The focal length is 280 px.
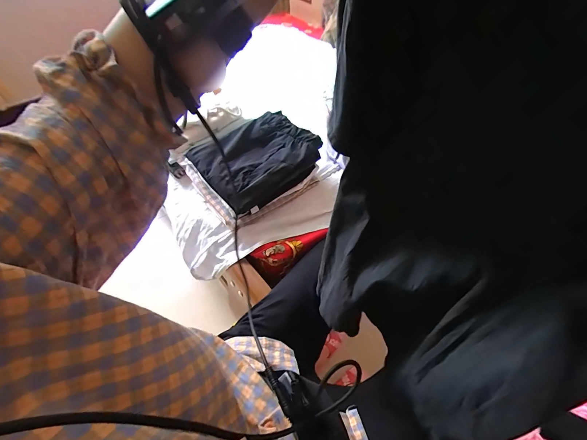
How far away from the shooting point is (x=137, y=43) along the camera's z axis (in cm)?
21.4

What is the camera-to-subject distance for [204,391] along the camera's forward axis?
261mm

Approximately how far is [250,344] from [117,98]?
461mm

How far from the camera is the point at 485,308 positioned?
0.358m

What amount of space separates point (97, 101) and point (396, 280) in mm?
402

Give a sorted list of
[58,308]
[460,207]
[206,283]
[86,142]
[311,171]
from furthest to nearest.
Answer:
[206,283] > [311,171] > [460,207] > [86,142] > [58,308]

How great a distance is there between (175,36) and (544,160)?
416mm

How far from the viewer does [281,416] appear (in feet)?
1.070

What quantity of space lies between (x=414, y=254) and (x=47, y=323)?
403mm

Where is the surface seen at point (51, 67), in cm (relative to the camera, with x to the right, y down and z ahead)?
(-18.1, -11.4, 21.1)

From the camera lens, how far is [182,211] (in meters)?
0.816

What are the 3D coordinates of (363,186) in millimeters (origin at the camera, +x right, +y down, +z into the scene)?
(112, -54, 448)

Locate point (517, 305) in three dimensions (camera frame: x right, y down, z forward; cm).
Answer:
(26.2, 9.9, 32.9)

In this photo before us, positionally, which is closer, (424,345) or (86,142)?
(86,142)

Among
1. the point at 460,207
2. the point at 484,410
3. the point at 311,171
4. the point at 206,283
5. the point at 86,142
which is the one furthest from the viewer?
the point at 206,283

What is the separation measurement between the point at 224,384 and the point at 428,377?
27.8cm

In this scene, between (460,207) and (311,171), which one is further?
(311,171)

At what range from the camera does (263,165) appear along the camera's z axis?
695 millimetres

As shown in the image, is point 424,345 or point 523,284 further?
point 424,345

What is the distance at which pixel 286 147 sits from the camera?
737 mm

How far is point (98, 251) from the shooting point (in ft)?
0.787

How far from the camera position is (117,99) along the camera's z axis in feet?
0.734

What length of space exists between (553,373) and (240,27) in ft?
1.391
